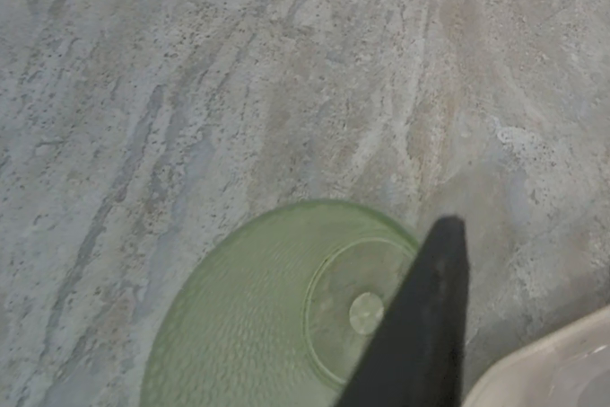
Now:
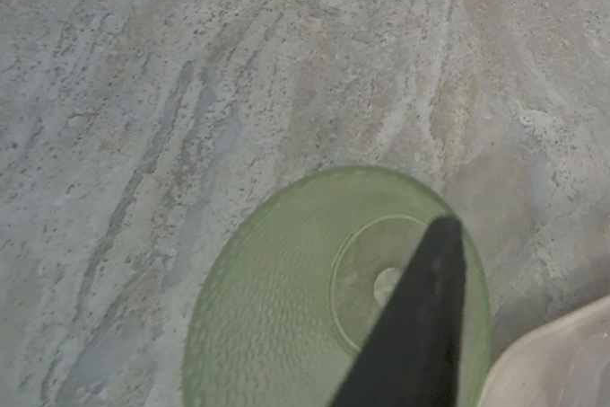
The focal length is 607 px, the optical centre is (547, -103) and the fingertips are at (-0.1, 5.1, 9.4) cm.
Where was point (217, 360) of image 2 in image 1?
[175, 405]
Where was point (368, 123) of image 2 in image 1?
[342, 144]
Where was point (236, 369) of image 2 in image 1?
out of view
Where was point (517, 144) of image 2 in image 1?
[495, 162]
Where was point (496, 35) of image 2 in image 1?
[473, 51]
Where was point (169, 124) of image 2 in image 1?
[140, 150]
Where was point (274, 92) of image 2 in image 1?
[247, 114]
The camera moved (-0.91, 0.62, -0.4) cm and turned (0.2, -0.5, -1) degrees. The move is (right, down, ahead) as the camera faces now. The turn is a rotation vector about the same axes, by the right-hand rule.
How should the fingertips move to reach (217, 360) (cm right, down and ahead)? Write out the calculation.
Same point in image 1: (175, 405)
Lens distortion: small
Corrected for the turn = (175, 405) rotated by (-0.2, 0.5, 1) degrees = (172, 399)
Shift in x = 172 - 217 = -45 px
Pixels from centre = 172 - 547 = -375 px
Depth = (focal length * move right - pixels from centre * move ahead) / shift = (607 * (-0.91) - (-375) * (-0.4)) / (-45) = (-552.37 - 150) / (-45) = -702.37 / (-45) = 15.6 cm
Right of the camera ≈ -8.5 cm
Down from the camera ≈ 11.1 cm
Offset = (right, down, depth) - fingertips = (-8.5, 11.1, 15.6) - (-0.1, 5.1, 9.4) = (-8.4, 6.0, 6.2) cm
Between the fingers? no
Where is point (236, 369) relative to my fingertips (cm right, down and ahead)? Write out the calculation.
Same point in image 1: out of view, so can't triangulate
Depth ≈ 15.4 cm
Right of the camera ≈ -7.9 cm
Down from the camera ≈ 11.2 cm
Offset = (right, down, depth) - fingertips = (-7.9, 11.2, 15.4) - (-0.1, 5.1, 9.4) = (-7.8, 6.1, 6.0) cm
Between the fingers? no
